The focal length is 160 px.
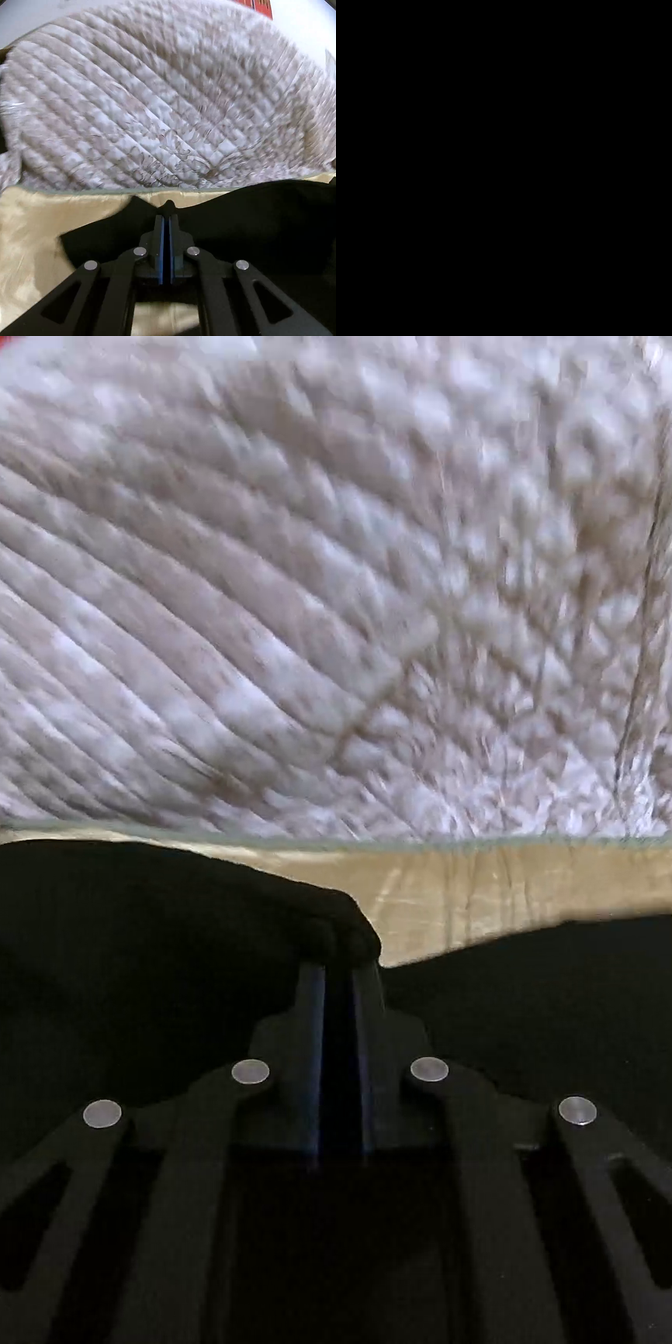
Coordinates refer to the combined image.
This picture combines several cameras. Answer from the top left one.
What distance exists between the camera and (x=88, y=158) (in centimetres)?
29.5

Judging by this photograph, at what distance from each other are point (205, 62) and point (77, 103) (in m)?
0.264

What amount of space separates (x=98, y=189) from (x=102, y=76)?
0.759 feet

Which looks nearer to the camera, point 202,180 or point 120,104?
point 120,104

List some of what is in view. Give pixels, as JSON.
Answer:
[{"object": "cream satin sheet", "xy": [28, 233]}]

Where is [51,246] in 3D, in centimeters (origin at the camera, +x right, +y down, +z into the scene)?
(-18.6, 12.2, 18.0)

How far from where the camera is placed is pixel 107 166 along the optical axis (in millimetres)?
309

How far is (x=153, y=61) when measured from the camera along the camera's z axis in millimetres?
262

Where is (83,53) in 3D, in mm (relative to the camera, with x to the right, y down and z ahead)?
(-173, -240, 231)

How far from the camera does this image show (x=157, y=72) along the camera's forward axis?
0.903 ft

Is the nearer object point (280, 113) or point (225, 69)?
point (225, 69)

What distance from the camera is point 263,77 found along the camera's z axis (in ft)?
0.841

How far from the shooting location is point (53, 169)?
28.1 cm

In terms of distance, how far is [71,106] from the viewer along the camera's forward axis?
0.258 meters

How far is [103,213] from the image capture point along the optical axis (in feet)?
0.859

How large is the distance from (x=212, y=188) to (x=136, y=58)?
12.60 inches

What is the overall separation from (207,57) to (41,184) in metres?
0.444
